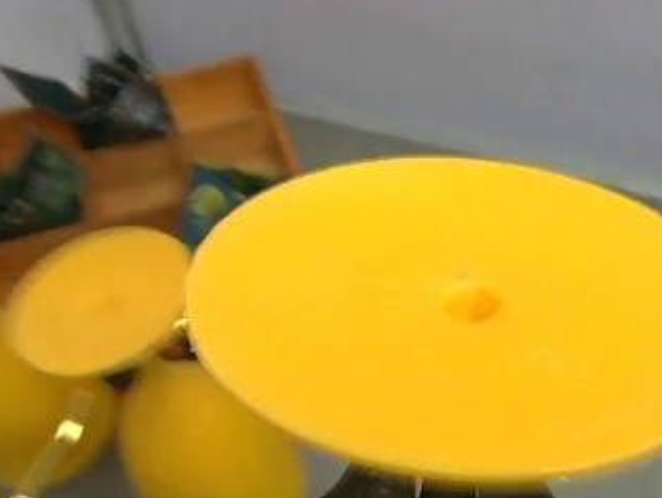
Seen from the camera, which is farther off, the spot at pixel (551, 87) or the spot at pixel (211, 203)?
Options: the spot at pixel (551, 87) | the spot at pixel (211, 203)
the spot at pixel (551, 87)

Could you check which is nearer to the camera, the spot at pixel (332, 338) or the spot at pixel (163, 296)?
Options: the spot at pixel (332, 338) | the spot at pixel (163, 296)
the spot at pixel (332, 338)

Is the spot at pixel (437, 302) farther from the camera than the spot at pixel (135, 406)?
Options: Yes | No
No

